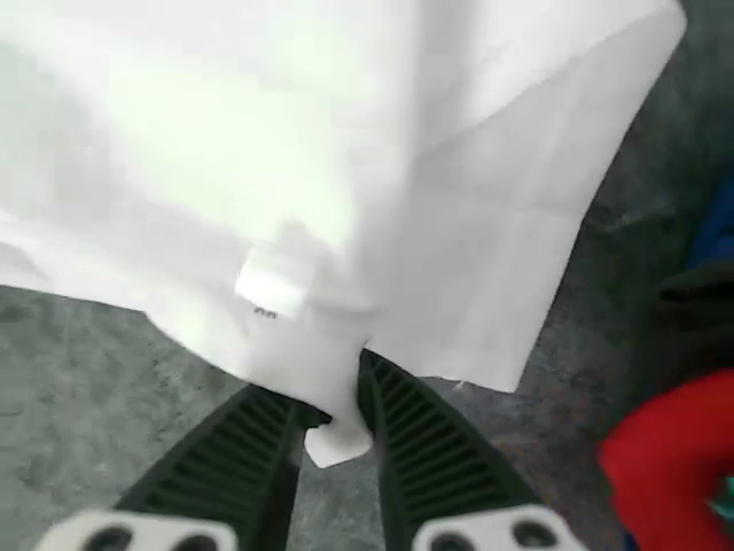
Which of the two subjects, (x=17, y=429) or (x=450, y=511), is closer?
(x=450, y=511)

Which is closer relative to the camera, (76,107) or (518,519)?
(518,519)

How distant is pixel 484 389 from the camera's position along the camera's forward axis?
161mm

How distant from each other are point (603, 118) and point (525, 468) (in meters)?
0.112

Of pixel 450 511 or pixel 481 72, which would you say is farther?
pixel 481 72

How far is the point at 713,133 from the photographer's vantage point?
0.437 feet

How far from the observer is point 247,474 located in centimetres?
8.7

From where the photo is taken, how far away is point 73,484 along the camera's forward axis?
173mm

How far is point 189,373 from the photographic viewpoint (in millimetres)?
158

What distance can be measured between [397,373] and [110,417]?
10.2 centimetres

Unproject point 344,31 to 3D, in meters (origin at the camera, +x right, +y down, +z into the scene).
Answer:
(-0.008, -0.056, 0.118)

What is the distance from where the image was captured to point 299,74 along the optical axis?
12.1 cm

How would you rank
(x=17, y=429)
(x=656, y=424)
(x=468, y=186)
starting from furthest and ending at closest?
(x=17, y=429)
(x=468, y=186)
(x=656, y=424)

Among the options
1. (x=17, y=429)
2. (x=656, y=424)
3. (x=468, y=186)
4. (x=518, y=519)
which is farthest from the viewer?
(x=17, y=429)

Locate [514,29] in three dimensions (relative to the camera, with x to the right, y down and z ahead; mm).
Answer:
(33, -59, 124)

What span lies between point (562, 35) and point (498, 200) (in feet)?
0.136

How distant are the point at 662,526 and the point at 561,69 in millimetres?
105

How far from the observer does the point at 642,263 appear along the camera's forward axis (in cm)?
14.6

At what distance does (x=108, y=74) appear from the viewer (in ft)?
0.392

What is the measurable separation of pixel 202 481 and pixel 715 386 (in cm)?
10.4

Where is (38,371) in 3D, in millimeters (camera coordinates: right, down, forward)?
(-103, 29, 157)

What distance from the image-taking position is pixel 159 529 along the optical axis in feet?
0.233
